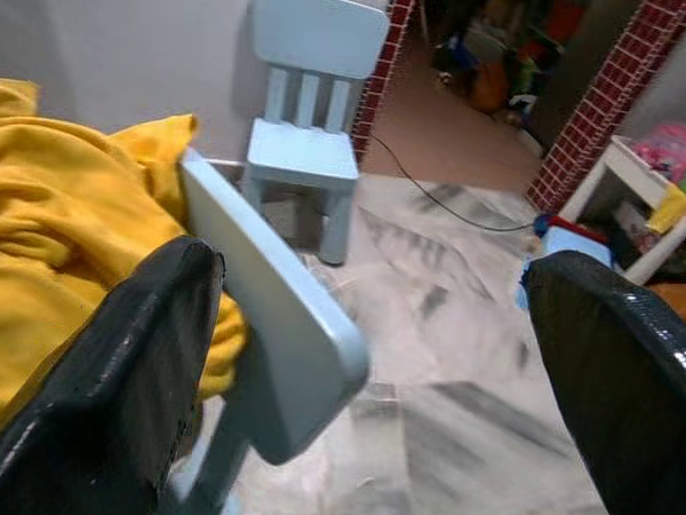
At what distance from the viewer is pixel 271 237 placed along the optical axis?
406 mm

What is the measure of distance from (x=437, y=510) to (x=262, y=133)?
98.2 cm

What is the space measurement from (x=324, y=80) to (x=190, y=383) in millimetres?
1316

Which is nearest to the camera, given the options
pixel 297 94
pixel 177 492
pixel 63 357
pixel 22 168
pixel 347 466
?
pixel 63 357

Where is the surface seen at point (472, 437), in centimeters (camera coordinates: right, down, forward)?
(28.7, 39.9, 104.4)

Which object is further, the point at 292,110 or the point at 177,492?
the point at 292,110

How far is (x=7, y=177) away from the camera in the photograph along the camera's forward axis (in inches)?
11.82

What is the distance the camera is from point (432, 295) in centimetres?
133.4

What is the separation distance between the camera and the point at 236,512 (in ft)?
1.875

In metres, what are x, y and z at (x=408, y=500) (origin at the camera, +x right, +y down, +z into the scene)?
(0.127, 0.471, 0.914)

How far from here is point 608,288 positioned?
7.6 centimetres

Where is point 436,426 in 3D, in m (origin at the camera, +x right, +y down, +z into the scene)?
(0.206, 0.373, 1.041)

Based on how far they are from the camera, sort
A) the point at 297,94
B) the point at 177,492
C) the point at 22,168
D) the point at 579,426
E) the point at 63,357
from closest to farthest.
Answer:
the point at 63,357 < the point at 579,426 < the point at 22,168 < the point at 177,492 < the point at 297,94

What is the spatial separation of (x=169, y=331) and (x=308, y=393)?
323mm

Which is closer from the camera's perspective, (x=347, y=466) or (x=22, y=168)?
(x=22, y=168)

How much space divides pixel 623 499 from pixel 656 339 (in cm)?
2.6

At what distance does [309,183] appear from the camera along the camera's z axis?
3.862 feet

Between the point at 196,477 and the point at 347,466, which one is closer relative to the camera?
the point at 196,477

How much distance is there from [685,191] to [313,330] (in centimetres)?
147.4

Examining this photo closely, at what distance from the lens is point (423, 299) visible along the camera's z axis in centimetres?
131.3

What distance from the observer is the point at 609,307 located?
7.2 cm

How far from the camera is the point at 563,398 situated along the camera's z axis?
8.8cm

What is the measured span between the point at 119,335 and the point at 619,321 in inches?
2.83
